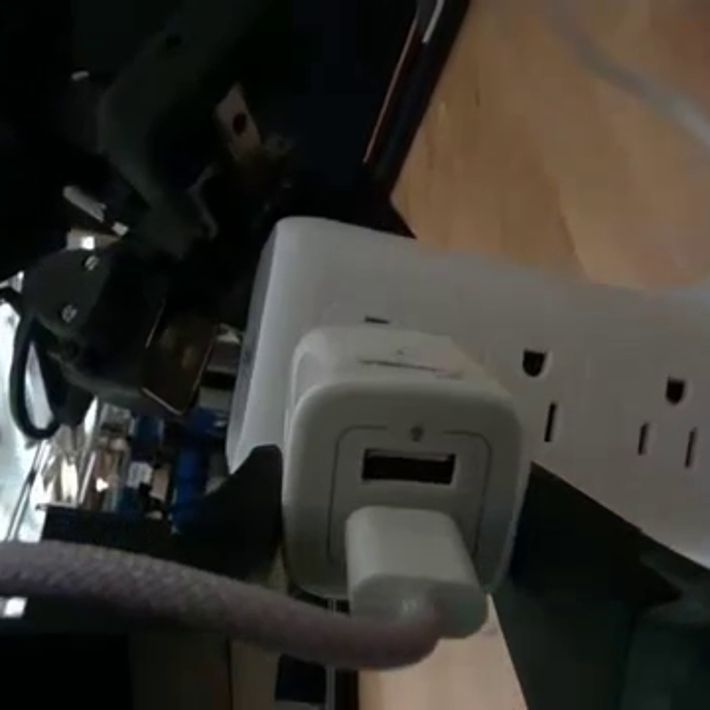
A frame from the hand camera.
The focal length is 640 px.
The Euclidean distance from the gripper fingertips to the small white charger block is 0.03 meters.
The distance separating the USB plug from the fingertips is 0.04 meters.
